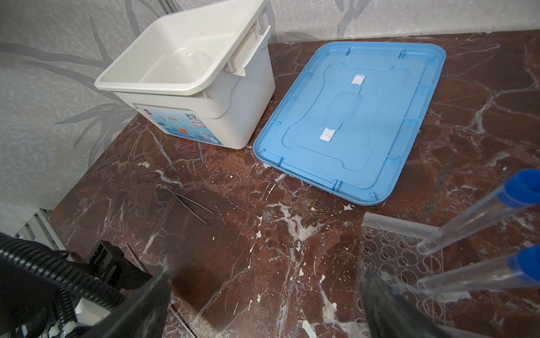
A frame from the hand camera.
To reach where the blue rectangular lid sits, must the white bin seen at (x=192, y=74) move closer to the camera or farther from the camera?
closer

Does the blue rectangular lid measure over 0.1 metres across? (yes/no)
yes

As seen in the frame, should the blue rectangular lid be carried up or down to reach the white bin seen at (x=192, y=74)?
up

